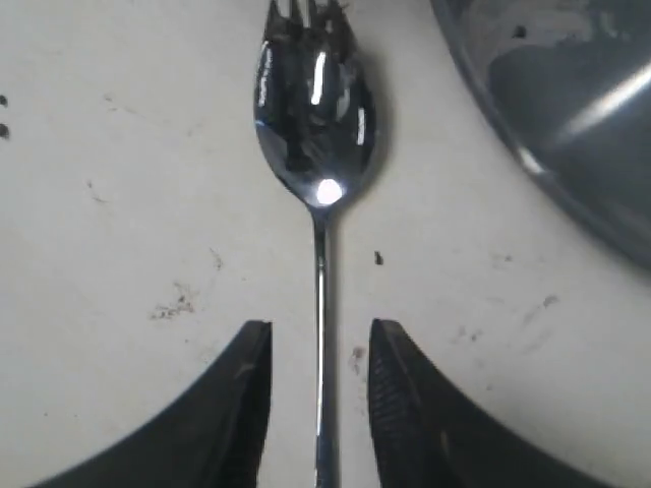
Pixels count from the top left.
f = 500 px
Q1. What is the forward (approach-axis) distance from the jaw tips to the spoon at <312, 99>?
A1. 50 mm

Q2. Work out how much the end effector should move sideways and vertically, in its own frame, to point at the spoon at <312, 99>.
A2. 2 mm to the left; 54 mm up

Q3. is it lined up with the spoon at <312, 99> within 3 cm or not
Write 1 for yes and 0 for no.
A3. 0

